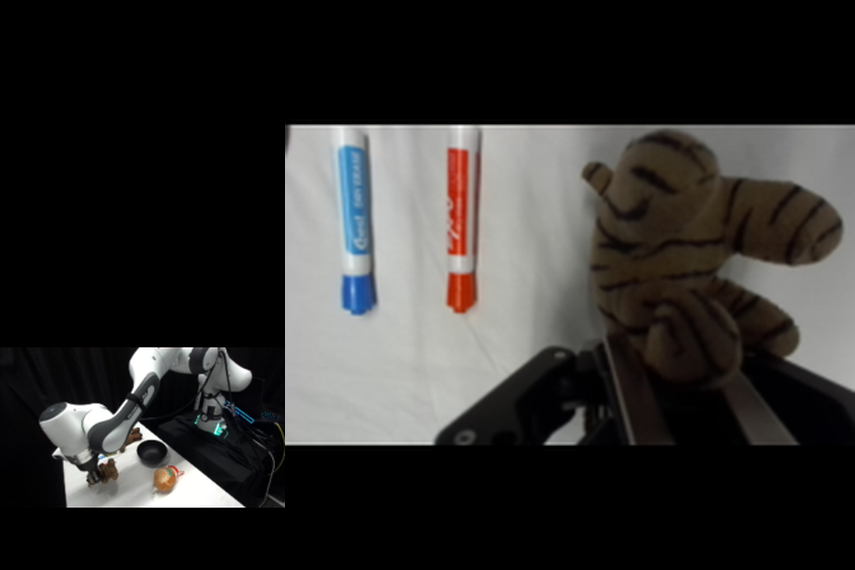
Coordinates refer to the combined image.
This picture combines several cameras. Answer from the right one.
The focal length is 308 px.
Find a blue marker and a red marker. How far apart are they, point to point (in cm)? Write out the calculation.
Blue marker: pixel (354, 217), depth ≈ 20.2 cm
Red marker: pixel (461, 217), depth ≈ 19.5 cm
Gap in the image plane ≈ 7.3 cm
Depth gap = 20.2 − 19.5 = 0.7 cm
Straight-line distance = √(gap in the image plane² + depth gap²) = √(7.3² + 0.7²) = 7.3 cm
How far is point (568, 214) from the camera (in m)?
0.204
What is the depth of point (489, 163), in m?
0.199
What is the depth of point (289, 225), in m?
0.217
